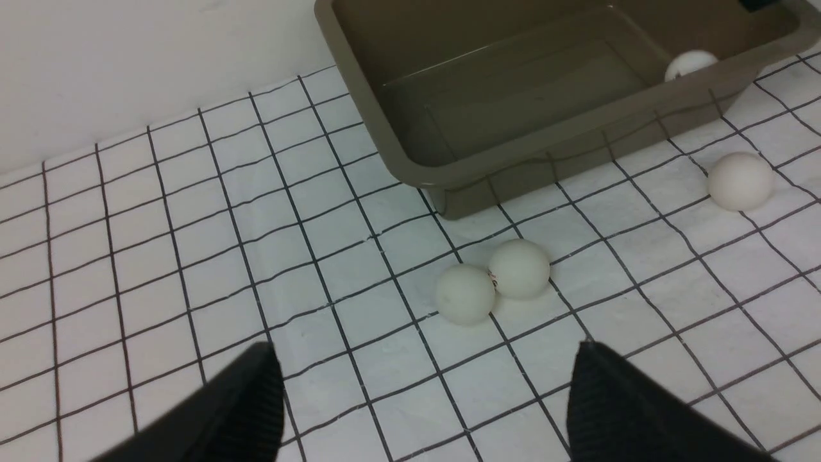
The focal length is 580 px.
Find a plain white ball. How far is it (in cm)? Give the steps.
Position in the image: (742, 177)
Edges: (740, 152), (740, 210)
Span in the image = 210 - 152 = 58 px
Actual span: about 4.0 cm
Depth = focal length * actual span / span in the image = 580 * 4.0 / 58 = 40.0 cm
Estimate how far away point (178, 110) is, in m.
0.528
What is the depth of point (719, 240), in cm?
39.9
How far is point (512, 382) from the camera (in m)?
0.358
